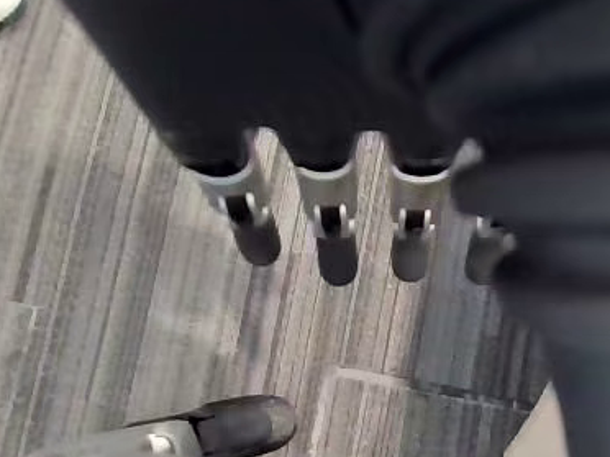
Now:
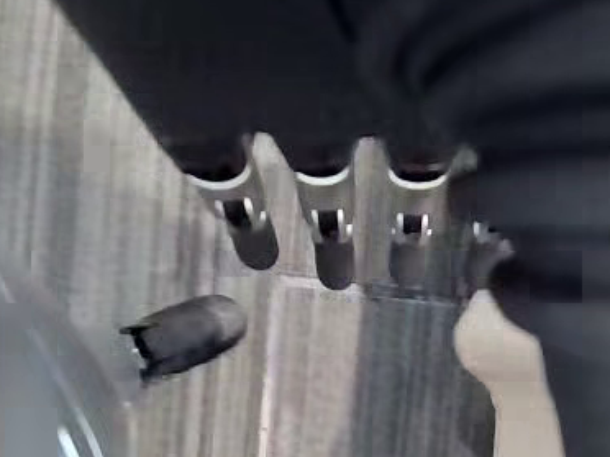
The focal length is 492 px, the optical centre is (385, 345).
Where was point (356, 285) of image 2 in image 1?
[404, 379]
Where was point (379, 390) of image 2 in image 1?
out of view
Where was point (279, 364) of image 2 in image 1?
[323, 453]
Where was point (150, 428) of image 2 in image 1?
out of view
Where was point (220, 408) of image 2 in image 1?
out of view
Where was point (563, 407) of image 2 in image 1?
on the gripper
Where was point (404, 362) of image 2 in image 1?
out of view
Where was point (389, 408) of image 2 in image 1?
out of view
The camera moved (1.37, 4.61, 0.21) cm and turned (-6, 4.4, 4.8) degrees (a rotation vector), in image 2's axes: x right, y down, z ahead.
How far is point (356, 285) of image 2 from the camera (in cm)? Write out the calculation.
In image 1: (404, 379)
Lens distortion: small
Without the rotation = (404, 379) rotated by (6, -4.4, -4.8) degrees = (367, 327)
Disparity in y = 327 - 285 = 42 px
Pixels from centre = 327 - 345 = -18 px
Depth = (focal length * move down - pixels from centre * move ahead) / disparity = (492 * 4.61 - (-18) * 0.21) / 42 = (2268.12 - (-3.78)) / 42 = 2271.9 / 42 = 54.1 cm
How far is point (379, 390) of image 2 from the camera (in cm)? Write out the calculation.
In image 1: out of view, so can't triangulate
Depth: about 55.4 cm
